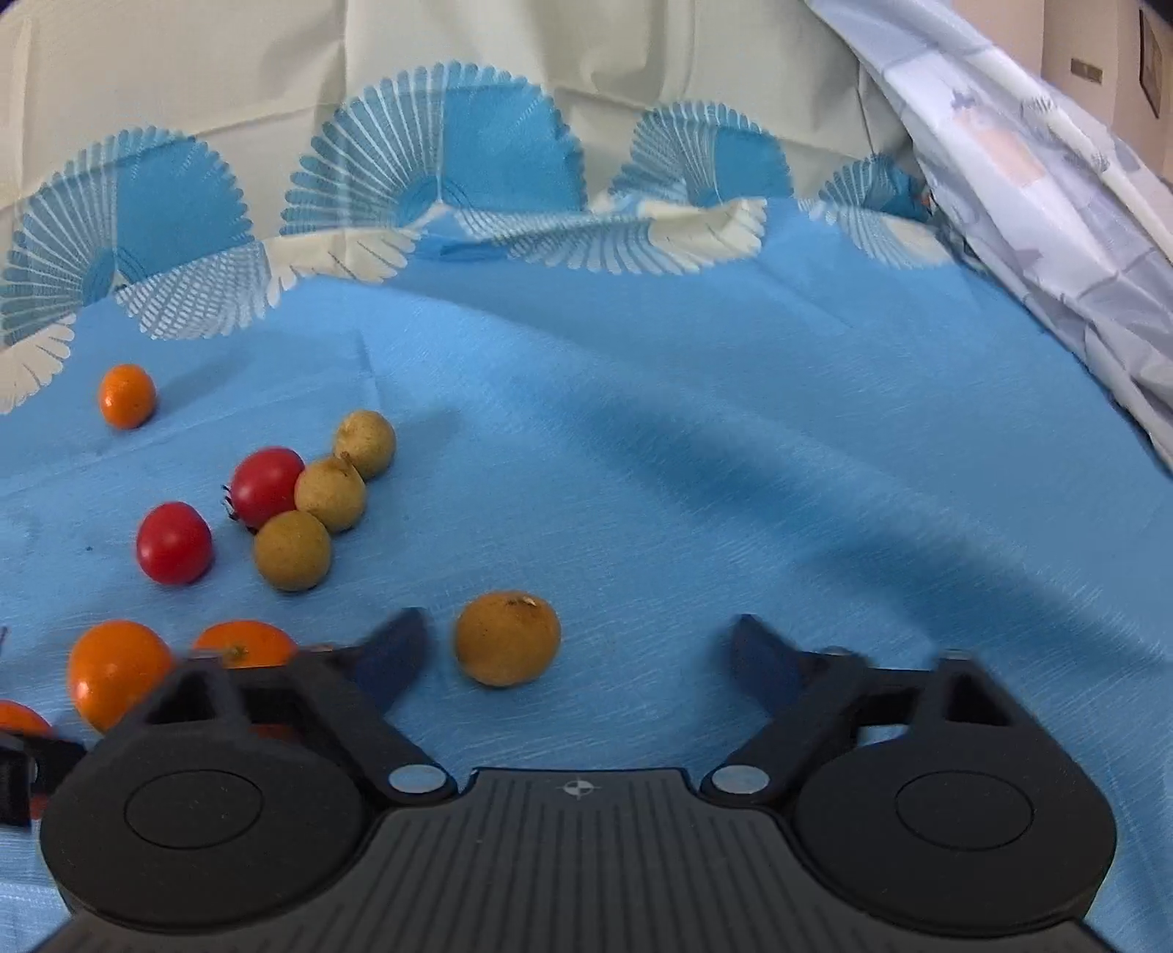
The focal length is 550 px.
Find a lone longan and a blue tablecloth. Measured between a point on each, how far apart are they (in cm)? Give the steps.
Lone longan: pixel (508, 638), depth ≈ 13.0 cm
Blue tablecloth: pixel (734, 477), depth ≈ 17.2 cm
Difference in the image plane ≈ 7.8 cm
Depth difference = 17.2 − 13.0 = 4.2 cm
Straight-line distance = √(difference in the image plane² + depth difference²) = √(7.8² + 4.2²) = 8.9 cm
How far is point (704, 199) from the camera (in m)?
0.474
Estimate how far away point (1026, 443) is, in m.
0.234
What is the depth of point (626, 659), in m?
0.143
